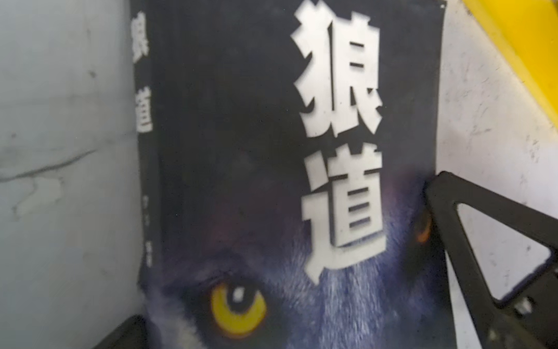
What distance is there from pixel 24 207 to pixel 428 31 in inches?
6.57

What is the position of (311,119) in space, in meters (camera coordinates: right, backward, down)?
(0.011, -0.115, -0.017)

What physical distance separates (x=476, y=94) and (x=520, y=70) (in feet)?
0.31

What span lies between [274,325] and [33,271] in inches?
2.43

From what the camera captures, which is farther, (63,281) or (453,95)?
(453,95)

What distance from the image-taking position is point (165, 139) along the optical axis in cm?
9.0

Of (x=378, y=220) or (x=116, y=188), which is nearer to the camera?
(x=116, y=188)

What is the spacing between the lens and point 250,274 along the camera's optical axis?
0.10m

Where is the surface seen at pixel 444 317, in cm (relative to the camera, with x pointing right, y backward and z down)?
(9.0, -18.5, 7.1)

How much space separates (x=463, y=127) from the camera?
22.9cm

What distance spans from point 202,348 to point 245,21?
8.3 centimetres

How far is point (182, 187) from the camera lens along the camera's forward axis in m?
0.09

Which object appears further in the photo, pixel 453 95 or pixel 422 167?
pixel 453 95

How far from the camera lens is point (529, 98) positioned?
0.32m

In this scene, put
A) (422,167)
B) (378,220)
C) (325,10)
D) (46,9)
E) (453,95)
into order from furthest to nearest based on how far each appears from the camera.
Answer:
(453,95)
(422,167)
(378,220)
(325,10)
(46,9)

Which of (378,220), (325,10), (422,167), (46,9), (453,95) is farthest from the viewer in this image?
(453,95)

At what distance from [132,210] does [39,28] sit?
0.05 metres

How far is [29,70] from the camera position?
0.09 meters

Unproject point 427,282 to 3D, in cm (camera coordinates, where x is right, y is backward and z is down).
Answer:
(7.4, -17.1, 5.0)

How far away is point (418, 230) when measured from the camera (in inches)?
6.51

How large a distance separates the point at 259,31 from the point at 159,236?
0.06 m

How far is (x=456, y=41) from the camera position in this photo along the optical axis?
22.2 centimetres

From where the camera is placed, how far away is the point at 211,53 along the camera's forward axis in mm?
95
